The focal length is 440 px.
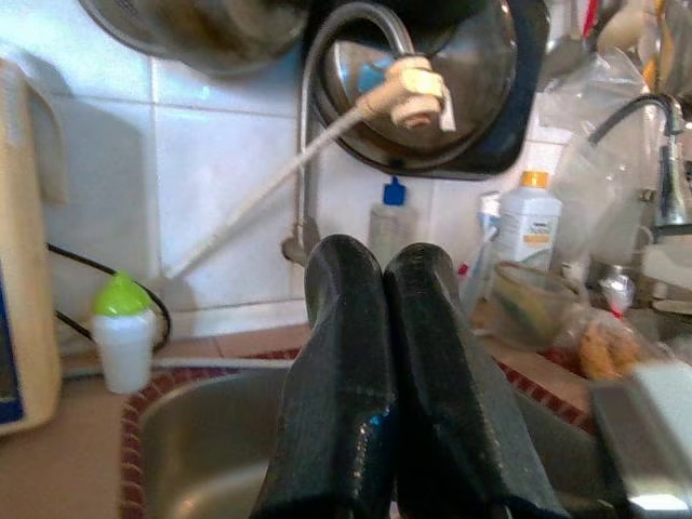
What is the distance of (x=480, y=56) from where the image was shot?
0.54m

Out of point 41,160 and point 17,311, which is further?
point 41,160

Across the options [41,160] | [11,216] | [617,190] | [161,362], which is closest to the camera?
[11,216]

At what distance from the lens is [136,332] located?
0.41 metres

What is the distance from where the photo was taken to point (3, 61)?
0.997 feet

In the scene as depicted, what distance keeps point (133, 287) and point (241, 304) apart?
0.17 metres

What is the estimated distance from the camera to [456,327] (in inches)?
2.76

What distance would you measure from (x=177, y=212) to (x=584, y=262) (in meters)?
0.68

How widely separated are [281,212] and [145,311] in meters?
0.21

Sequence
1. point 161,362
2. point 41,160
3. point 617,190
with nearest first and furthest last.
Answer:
point 41,160 < point 161,362 < point 617,190

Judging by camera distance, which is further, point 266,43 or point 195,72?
point 195,72

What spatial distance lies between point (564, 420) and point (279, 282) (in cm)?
37.1

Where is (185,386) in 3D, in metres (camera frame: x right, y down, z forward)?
(-0.168, 0.129, 0.450)

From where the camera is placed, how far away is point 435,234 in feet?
2.27

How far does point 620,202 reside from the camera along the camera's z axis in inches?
29.17

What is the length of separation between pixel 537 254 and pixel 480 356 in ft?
2.28

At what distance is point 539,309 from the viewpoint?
55.8 cm

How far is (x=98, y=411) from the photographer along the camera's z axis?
1.281ft

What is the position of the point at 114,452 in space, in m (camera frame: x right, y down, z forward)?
(-0.187, 0.152, 0.347)

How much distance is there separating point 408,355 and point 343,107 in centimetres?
49.0

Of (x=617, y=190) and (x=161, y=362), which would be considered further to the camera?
(x=617, y=190)

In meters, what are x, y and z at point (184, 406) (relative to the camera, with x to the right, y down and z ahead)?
(-0.167, 0.147, 0.443)

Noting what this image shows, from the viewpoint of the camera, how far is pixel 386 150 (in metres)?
0.56
